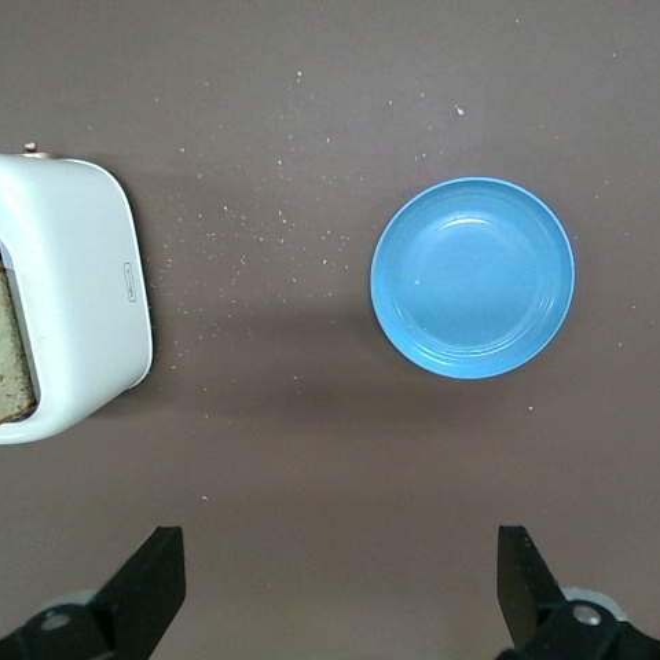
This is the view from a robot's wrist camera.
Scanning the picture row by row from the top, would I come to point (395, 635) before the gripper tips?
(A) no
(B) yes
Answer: A
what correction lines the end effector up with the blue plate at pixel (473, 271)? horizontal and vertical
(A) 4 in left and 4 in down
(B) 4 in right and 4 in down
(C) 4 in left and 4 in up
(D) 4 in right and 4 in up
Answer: D
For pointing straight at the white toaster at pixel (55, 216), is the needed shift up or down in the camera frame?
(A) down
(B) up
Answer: B
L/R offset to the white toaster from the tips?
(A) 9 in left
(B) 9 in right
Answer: A
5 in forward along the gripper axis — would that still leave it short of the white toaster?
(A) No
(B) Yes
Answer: B
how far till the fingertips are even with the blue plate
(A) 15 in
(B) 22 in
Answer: A
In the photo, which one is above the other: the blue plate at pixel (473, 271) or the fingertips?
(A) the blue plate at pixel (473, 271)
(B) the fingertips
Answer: A
